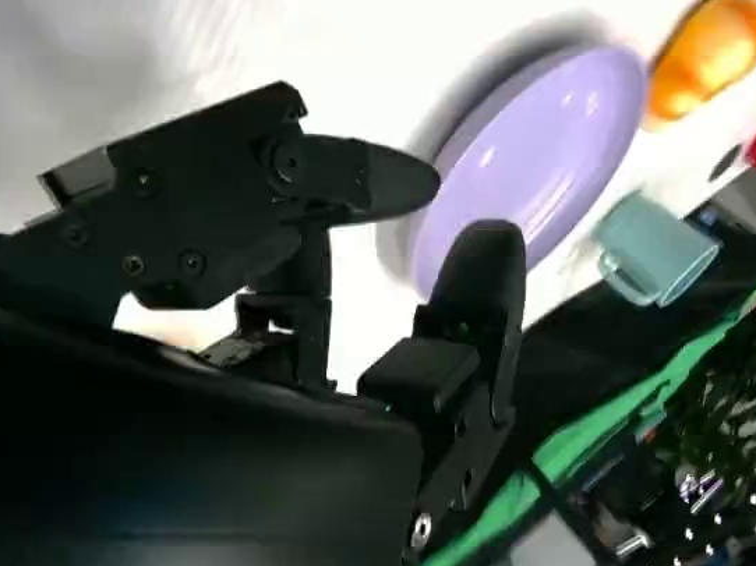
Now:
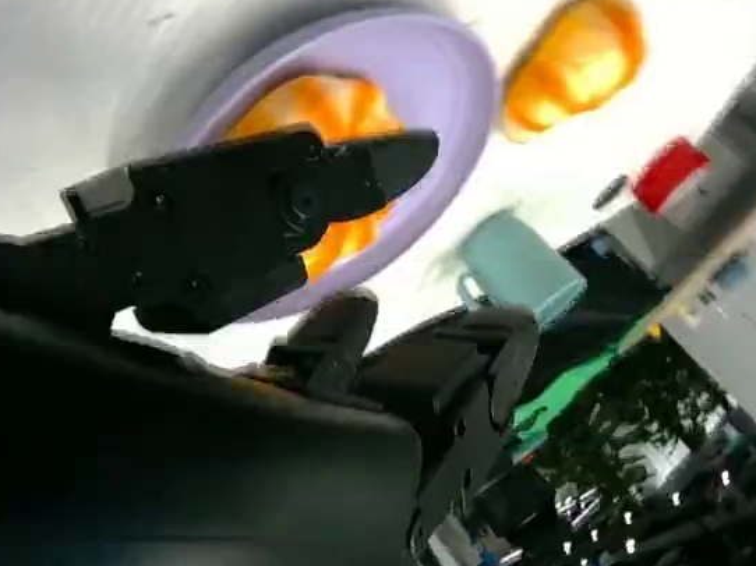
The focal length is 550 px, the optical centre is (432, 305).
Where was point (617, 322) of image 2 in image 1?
[735, 290]
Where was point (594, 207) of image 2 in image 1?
[709, 180]
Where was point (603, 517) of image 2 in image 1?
[726, 501]
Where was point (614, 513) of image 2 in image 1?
[738, 496]
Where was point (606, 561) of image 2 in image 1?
[734, 546]
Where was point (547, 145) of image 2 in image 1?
[678, 130]
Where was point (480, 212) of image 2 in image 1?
[614, 199]
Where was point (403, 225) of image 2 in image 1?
[561, 215]
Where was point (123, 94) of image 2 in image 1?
[397, 141]
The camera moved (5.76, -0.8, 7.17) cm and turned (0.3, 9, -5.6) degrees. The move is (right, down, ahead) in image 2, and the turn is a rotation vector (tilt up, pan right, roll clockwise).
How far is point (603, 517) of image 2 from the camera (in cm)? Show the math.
Match in image 1: (726, 501)
Lens distortion: small
Without the rotation = (726, 501) rotated by (-0.3, -9, 5.6) degrees = (605, 514)
Shift in y = 514 - 517 = -3 px, too small to triangulate
Estimated depth ≈ 451.0 cm
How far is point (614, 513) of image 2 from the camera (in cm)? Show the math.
Match in image 1: (738, 496)
Lens distortion: small
Without the rotation = (738, 496) rotated by (-0.3, -9, 5.6) degrees = (615, 509)
Shift in y = 509 - 513 = -4 px, too small to triangulate
Estimated depth ≈ 455.5 cm
